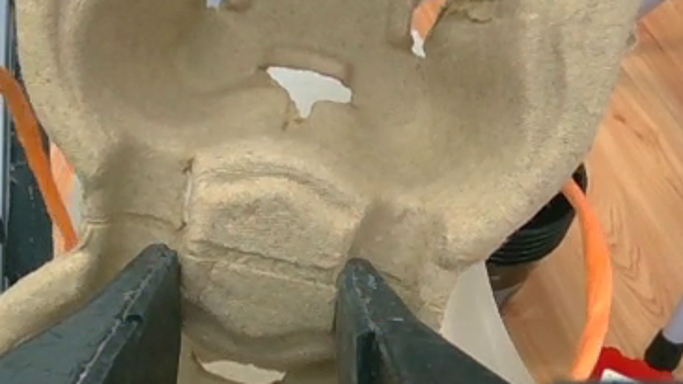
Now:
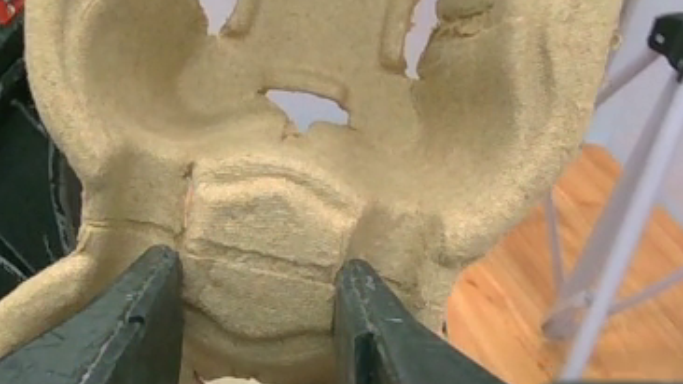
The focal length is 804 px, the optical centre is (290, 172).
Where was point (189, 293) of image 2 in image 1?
moved
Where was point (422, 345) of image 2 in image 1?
on the gripper
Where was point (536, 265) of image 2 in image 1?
out of view
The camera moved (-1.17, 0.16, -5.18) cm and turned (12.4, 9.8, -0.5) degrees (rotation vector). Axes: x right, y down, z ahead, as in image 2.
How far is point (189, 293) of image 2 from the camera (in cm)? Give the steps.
In image 1: it moved, so can't triangulate
Depth by eye ≈ 14.8 cm
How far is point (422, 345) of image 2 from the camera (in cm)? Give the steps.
In image 1: it moves with the camera, so can't triangulate
Depth by eye ≈ 9.8 cm
